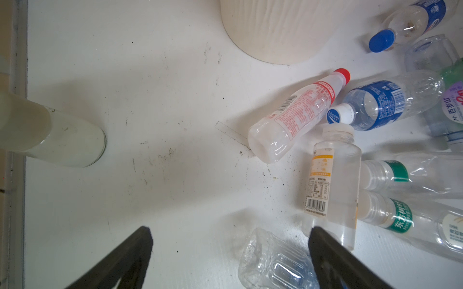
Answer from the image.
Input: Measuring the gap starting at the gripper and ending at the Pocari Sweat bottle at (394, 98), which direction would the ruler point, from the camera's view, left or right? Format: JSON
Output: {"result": "right"}
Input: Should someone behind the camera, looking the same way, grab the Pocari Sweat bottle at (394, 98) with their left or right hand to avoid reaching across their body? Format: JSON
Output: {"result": "right"}
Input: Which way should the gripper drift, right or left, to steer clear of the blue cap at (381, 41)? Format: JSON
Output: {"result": "left"}
